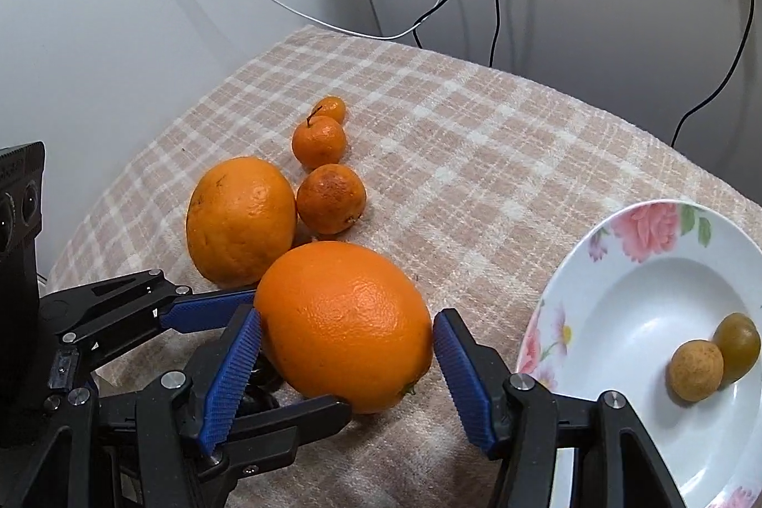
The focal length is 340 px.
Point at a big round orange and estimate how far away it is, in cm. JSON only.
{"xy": [346, 325], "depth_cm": 10.5}
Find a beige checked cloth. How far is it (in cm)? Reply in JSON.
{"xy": [485, 172], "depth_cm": 19.2}
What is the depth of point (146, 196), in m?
0.29
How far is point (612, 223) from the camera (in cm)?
11.6
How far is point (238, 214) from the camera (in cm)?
16.2
